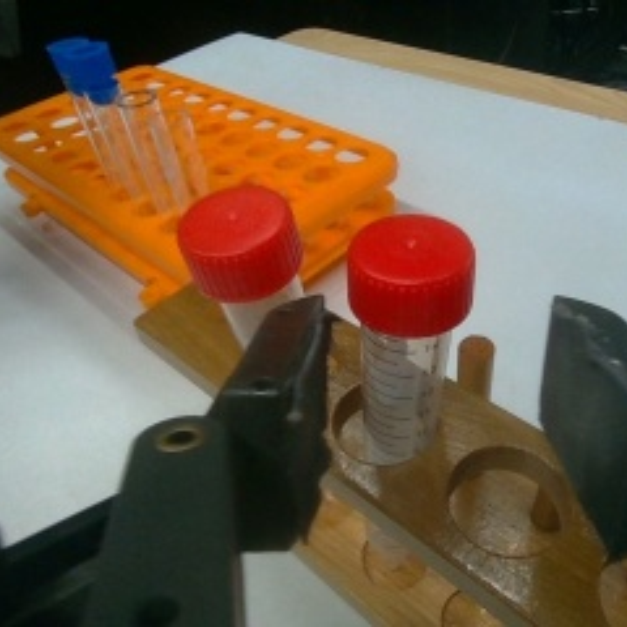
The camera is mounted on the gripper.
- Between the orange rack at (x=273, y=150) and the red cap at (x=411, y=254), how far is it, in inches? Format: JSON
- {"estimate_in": 9.3}
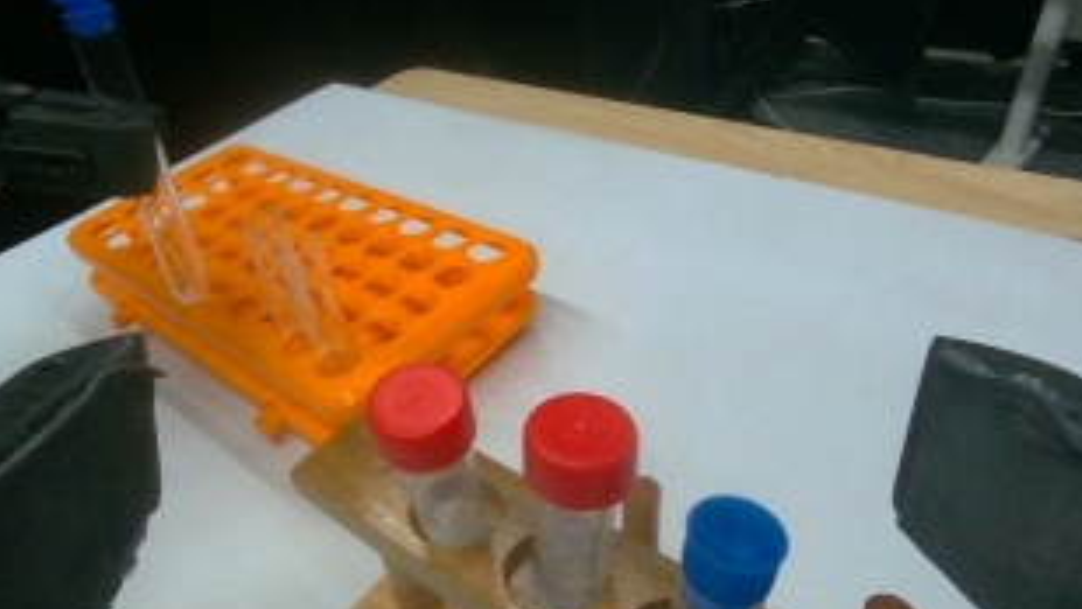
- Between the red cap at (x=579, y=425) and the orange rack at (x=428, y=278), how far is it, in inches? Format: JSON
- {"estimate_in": 7.9}
